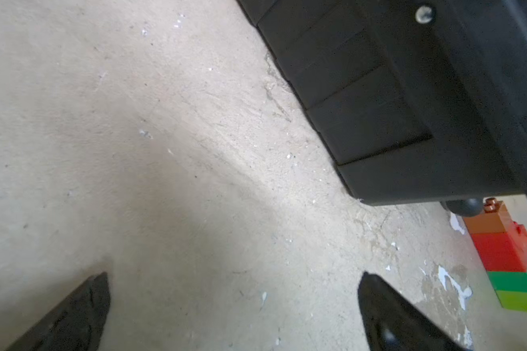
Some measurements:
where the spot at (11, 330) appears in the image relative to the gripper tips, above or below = below
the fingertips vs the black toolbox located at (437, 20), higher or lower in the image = lower
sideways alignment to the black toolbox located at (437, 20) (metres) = right 0.08
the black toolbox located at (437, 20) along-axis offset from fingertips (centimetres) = 6
